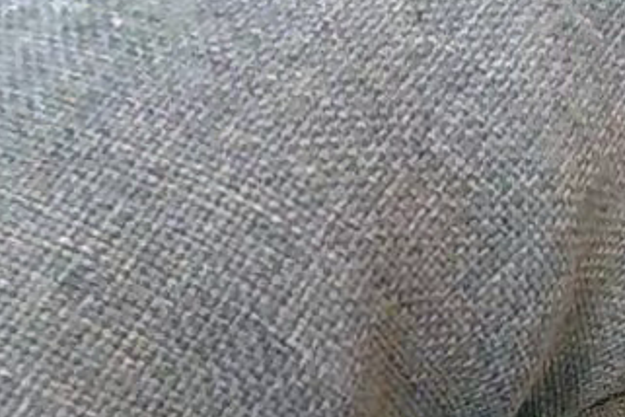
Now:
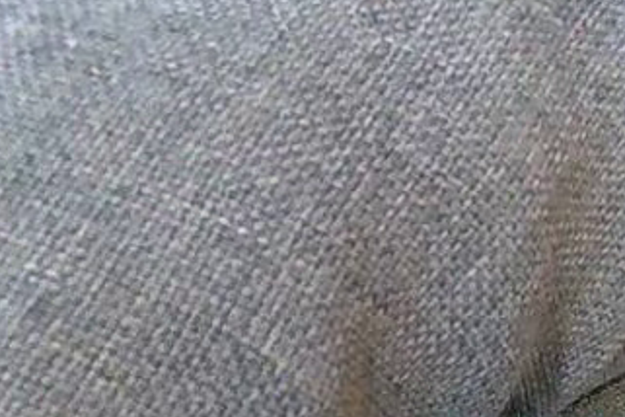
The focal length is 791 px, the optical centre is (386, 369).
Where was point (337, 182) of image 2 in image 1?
moved
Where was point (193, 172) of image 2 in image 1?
moved
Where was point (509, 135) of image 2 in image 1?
moved
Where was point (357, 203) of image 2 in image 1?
moved
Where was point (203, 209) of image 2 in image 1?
moved
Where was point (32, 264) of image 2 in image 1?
moved
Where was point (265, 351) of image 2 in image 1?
moved
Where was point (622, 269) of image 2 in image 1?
moved
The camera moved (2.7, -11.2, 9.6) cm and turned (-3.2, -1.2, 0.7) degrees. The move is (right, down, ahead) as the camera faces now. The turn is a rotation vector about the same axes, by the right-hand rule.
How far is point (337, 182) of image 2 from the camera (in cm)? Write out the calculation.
In image 1: it moved, so can't triangulate
Depth ≈ 6.1 cm
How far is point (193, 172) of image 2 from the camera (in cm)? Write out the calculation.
In image 1: it moved, so can't triangulate
Depth ≈ 5.9 cm
